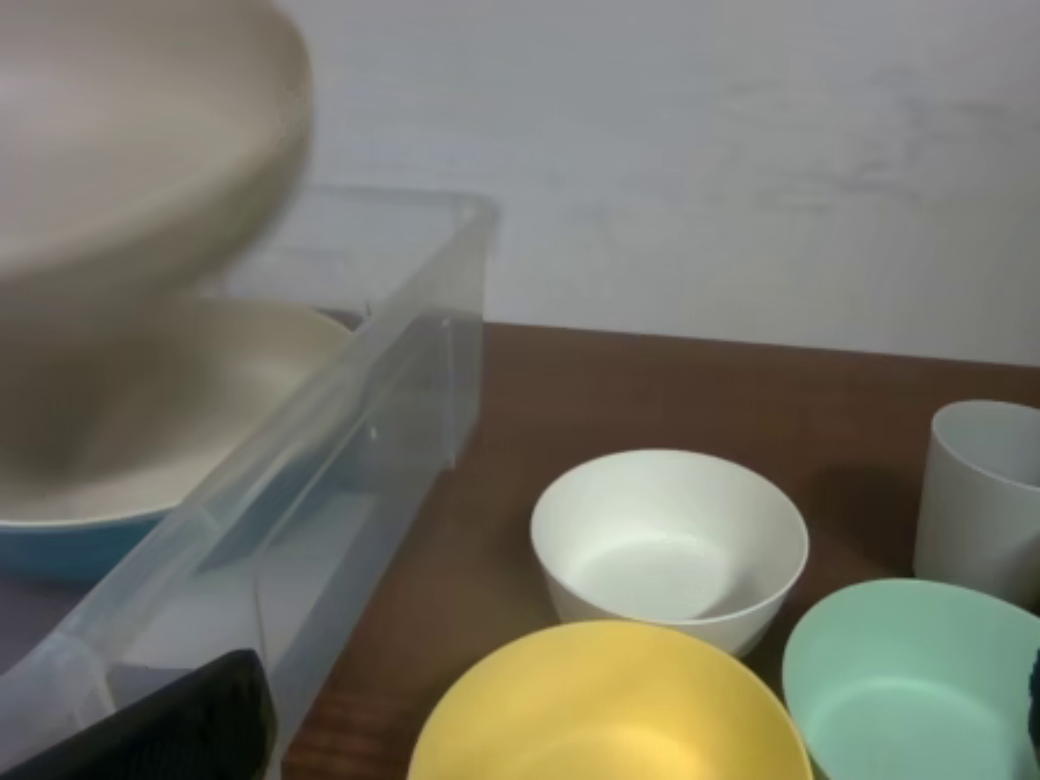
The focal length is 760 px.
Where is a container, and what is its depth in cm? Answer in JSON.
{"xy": [251, 576], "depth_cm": 21.4}
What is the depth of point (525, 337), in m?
0.606
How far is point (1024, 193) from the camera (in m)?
0.542
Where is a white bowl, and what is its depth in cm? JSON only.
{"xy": [669, 535], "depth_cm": 38.0}
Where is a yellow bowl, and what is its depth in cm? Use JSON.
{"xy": [607, 732], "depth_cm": 27.9}
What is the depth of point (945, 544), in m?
0.336
